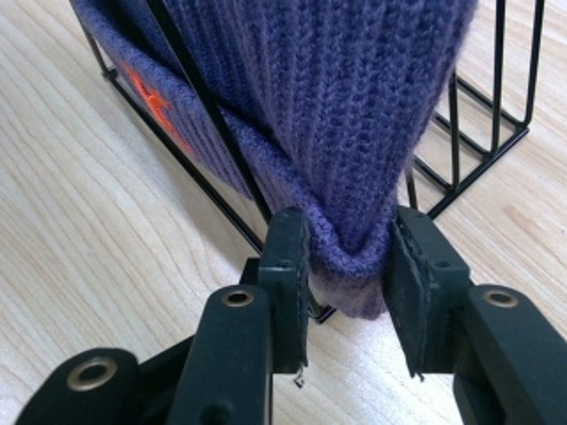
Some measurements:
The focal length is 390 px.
- Compute the depth of the spot at pixel x=280, y=78 in camera coordinates. A rough figure will do. Write numbers in words.
- Eight centimetres.
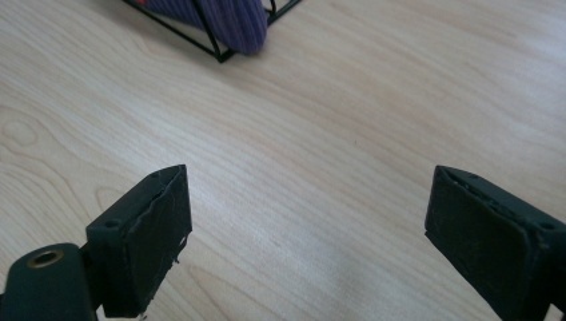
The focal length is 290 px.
- Compute the depth of the spot at pixel x=335, y=190 in camera coordinates. A rough figure will do. Write numbers in words.
- Sixteen centimetres.
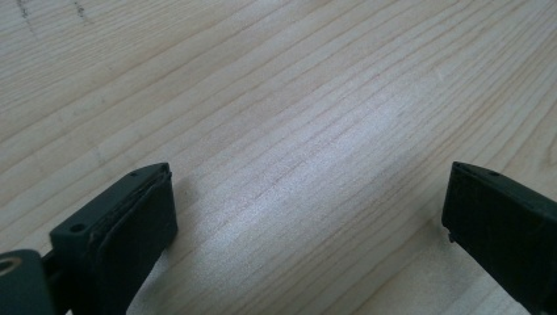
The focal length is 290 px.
- Compute the depth of the spot at pixel x=254, y=55 in camera coordinates. A rough figure will do. Write numbers in words.
- Twelve centimetres.
